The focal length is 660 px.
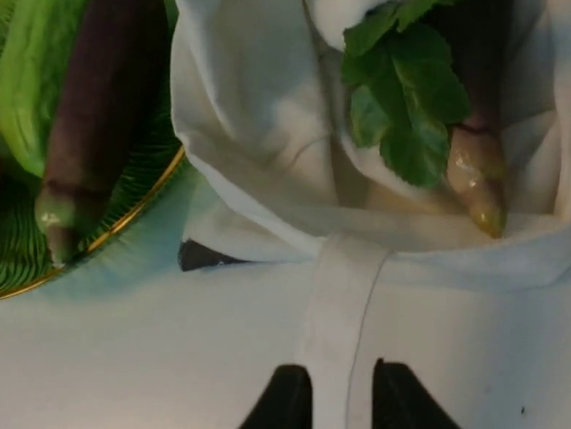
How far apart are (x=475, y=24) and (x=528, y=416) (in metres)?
0.15

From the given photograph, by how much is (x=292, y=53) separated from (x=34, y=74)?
0.432 feet

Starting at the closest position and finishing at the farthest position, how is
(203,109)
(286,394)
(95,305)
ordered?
(286,394), (203,109), (95,305)

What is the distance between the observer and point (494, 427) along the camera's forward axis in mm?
263

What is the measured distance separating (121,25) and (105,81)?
3.1cm

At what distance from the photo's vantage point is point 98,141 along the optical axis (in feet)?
0.96

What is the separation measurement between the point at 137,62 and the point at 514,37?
0.17 m

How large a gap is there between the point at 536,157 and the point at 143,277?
0.629 feet

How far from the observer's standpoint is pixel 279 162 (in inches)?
10.44

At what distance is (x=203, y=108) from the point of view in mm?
258

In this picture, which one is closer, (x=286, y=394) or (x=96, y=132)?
(x=286, y=394)

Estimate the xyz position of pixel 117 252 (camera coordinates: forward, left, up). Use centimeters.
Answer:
(33.9, 8.5, -1.9)

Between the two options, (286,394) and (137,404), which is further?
(137,404)

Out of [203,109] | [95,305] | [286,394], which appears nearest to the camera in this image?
[286,394]

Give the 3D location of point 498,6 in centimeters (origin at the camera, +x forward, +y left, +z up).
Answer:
(26.1, -8.3, 8.1)

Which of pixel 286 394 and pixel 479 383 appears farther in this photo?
pixel 479 383

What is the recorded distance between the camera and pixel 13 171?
35.3 cm

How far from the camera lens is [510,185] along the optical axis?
25.4 cm

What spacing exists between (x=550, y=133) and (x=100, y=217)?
0.632 ft

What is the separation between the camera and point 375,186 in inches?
10.53

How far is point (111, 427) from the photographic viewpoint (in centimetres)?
31.2

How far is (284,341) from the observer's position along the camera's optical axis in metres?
0.30

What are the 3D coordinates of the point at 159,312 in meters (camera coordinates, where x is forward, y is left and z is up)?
(0.325, 0.061, -0.048)
